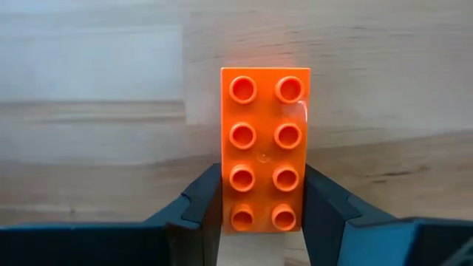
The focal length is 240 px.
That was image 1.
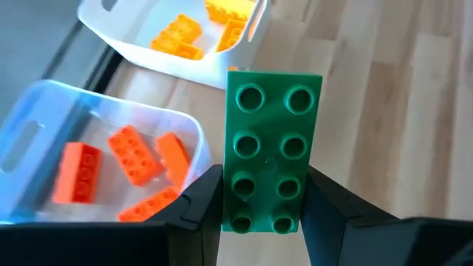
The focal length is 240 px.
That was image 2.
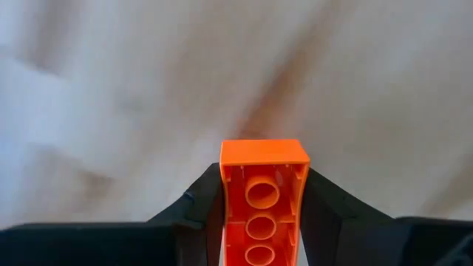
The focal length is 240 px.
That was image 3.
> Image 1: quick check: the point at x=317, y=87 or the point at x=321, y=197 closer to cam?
point at x=321, y=197
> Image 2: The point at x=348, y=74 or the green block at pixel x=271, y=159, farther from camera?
point at x=348, y=74
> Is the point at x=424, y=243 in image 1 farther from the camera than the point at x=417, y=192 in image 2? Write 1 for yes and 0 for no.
0
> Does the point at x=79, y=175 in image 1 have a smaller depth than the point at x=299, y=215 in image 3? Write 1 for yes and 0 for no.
0
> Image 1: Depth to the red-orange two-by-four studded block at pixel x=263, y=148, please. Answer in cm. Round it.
8
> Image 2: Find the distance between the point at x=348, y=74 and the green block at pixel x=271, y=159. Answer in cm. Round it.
23
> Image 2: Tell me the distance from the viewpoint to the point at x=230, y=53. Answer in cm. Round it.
22
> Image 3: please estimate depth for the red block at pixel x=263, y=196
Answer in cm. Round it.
9
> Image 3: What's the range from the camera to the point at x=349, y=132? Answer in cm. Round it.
11
